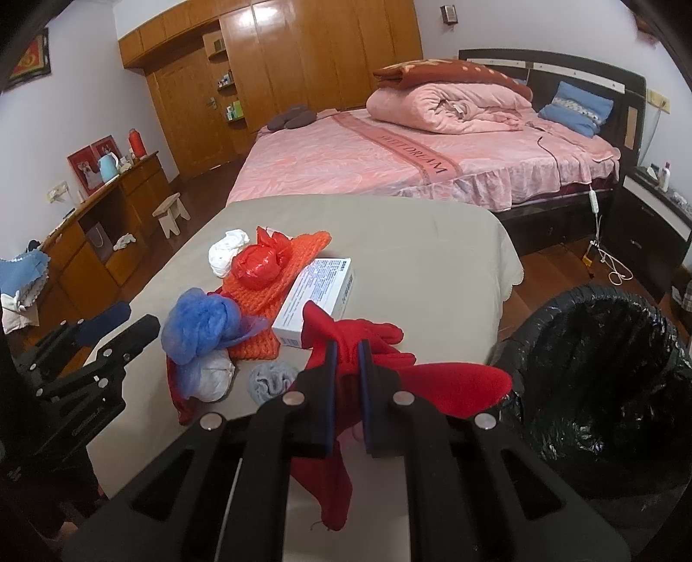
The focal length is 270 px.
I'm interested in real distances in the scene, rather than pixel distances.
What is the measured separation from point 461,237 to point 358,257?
14.5 cm

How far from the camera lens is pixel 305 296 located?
26.2cm

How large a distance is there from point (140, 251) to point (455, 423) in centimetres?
208.5

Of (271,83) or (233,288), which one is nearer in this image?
(233,288)

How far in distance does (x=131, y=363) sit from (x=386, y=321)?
0.354 meters

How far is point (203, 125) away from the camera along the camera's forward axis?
9.041 feet

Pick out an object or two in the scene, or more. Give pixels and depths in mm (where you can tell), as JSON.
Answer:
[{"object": "red glove", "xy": [450, 385]}, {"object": "grey bundled sock", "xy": [270, 381], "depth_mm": 197}, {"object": "pink bed", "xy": [346, 160], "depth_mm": 809}]

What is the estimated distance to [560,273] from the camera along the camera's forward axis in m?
0.857

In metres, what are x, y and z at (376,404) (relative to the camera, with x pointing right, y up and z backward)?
(0.009, -0.038, -0.076)

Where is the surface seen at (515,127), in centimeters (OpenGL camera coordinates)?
(80.8, 74.7, -91.5)

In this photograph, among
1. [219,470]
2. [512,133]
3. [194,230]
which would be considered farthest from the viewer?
[194,230]

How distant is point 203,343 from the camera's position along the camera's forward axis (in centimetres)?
19.5

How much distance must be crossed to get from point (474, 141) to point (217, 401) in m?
1.083

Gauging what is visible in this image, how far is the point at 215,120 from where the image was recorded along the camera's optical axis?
2.761 metres

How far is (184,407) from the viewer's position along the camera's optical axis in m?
0.206

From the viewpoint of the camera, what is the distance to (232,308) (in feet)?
0.712

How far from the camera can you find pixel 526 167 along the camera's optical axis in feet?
2.334

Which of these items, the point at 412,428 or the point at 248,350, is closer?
the point at 412,428
